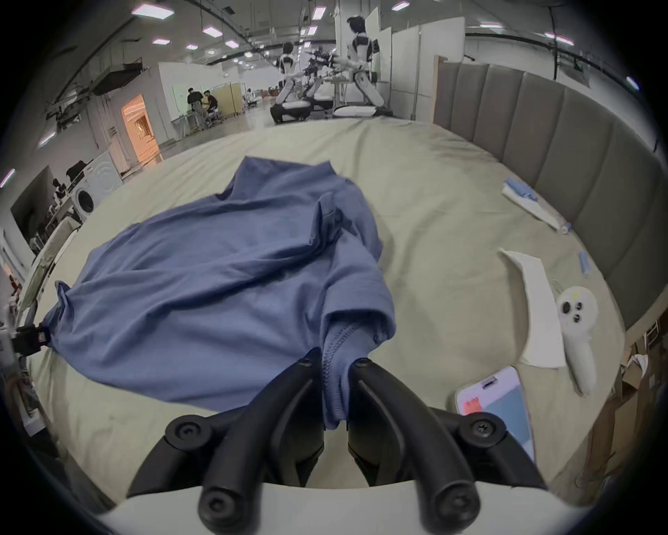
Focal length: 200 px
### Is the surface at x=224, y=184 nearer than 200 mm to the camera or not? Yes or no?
no

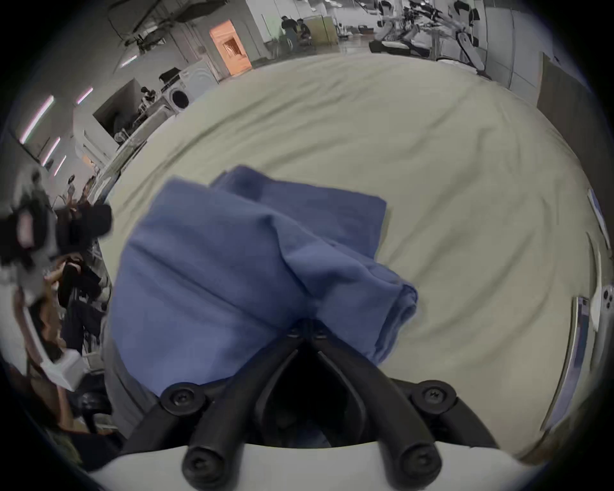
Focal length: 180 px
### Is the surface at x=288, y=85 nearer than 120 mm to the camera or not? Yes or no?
no

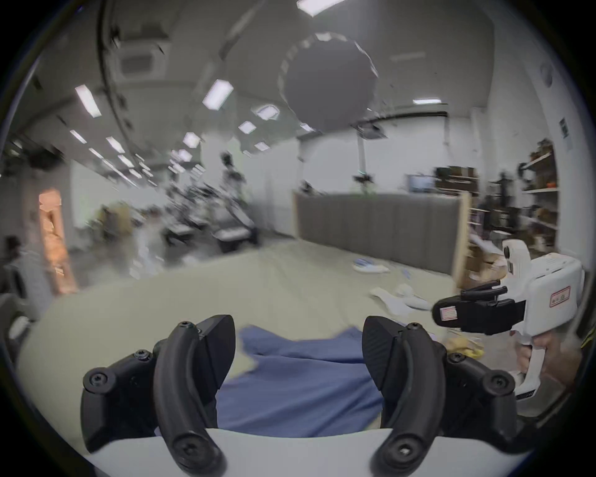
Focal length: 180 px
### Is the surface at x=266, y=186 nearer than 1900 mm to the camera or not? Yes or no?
no

